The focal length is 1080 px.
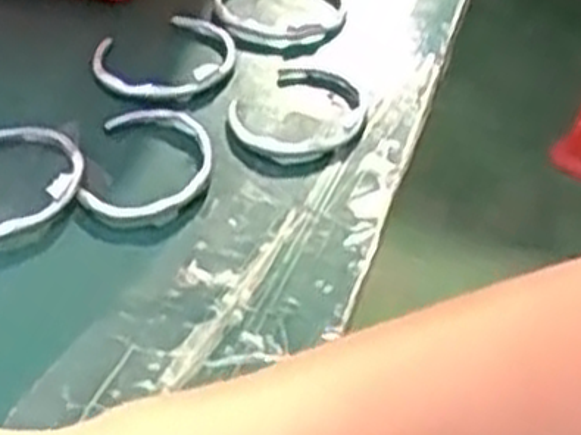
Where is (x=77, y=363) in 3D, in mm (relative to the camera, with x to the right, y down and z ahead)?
(-75, 51, 377)

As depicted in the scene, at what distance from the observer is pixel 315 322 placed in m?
0.41

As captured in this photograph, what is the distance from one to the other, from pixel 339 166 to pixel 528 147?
1214mm

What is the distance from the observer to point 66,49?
504 millimetres

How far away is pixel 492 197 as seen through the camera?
1480 millimetres

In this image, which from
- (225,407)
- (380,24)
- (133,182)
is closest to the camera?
(225,407)

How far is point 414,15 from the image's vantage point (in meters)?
0.54

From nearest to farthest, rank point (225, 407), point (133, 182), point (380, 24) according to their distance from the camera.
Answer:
point (225, 407) → point (133, 182) → point (380, 24)

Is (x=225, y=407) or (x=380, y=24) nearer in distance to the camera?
(x=225, y=407)

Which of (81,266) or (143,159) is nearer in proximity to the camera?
(81,266)

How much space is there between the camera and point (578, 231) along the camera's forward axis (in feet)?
4.88

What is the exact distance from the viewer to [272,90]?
490 millimetres

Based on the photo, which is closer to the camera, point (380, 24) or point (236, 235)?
point (236, 235)

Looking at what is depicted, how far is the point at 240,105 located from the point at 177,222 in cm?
7.2

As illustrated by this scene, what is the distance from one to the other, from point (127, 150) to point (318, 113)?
0.09 meters

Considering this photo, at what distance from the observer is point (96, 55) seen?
49.4cm

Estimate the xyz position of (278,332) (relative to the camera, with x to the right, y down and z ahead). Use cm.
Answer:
(-0.4, 4.3, 39.9)

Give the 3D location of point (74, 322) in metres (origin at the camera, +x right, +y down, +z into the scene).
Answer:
(-0.079, 0.038, 0.392)

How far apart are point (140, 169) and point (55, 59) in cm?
8.4

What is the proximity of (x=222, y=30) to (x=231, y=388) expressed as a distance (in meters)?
0.26

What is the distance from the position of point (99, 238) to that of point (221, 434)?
0.17 m

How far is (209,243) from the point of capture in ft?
1.41

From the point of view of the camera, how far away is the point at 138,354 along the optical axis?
386 millimetres
